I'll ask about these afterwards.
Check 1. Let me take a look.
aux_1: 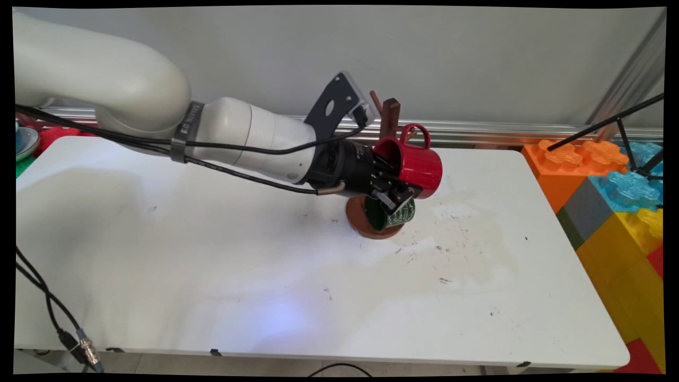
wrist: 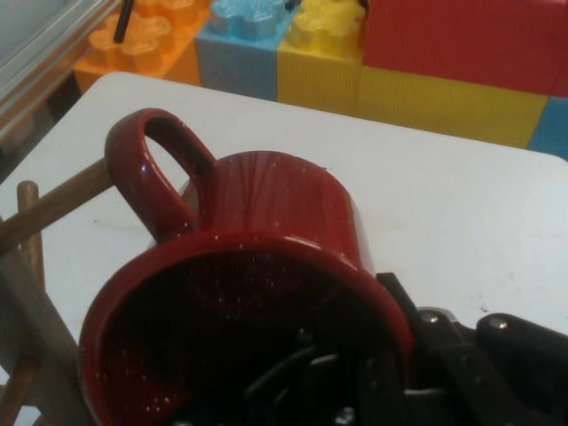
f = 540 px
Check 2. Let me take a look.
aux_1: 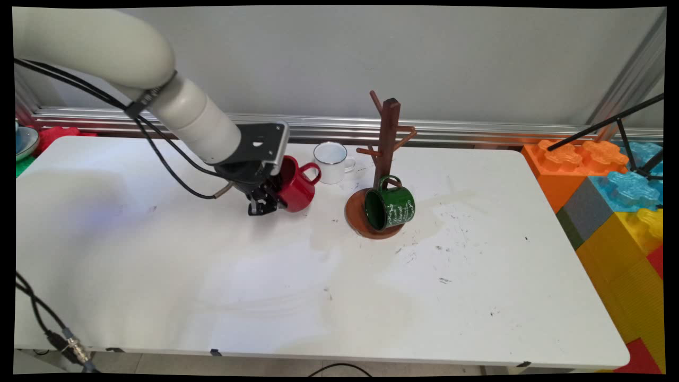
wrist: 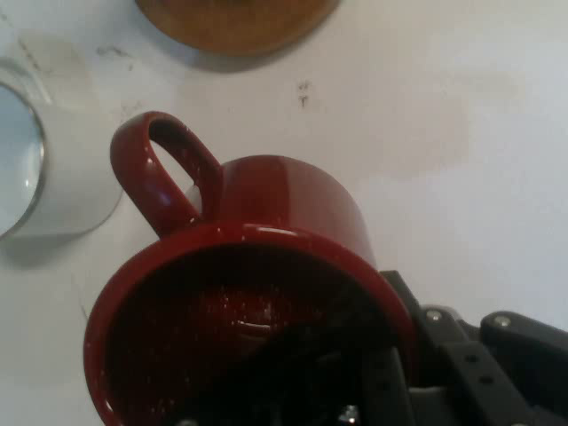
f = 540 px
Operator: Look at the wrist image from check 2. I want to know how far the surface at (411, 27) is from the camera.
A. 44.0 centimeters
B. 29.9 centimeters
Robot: B
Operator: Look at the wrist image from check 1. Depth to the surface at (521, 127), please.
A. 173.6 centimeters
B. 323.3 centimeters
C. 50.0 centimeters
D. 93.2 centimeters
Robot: D
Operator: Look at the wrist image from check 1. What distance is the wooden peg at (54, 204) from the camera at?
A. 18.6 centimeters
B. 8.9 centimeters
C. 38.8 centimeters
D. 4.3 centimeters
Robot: A
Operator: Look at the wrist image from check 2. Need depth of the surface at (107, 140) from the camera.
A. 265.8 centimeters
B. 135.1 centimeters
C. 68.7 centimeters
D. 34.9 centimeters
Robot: D
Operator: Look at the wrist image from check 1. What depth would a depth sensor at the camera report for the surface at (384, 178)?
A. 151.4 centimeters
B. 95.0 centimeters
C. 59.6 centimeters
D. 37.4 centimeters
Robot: C
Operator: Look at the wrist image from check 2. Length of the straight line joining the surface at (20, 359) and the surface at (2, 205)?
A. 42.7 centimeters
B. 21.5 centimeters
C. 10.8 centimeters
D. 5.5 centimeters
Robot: C
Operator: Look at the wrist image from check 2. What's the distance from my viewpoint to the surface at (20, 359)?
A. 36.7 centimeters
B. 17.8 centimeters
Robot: A
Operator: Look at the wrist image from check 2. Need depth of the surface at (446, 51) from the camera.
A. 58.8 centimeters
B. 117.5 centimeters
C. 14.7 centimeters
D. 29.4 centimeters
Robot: D
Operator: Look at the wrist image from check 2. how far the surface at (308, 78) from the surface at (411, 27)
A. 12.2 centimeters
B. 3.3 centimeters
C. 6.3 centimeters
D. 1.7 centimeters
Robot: C
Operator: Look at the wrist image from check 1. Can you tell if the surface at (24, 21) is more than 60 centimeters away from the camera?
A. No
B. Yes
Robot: B
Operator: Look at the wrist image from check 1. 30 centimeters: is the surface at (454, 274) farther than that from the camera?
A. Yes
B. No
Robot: A
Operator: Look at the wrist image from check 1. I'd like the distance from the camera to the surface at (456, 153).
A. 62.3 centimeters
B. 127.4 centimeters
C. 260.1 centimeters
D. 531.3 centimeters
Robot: A
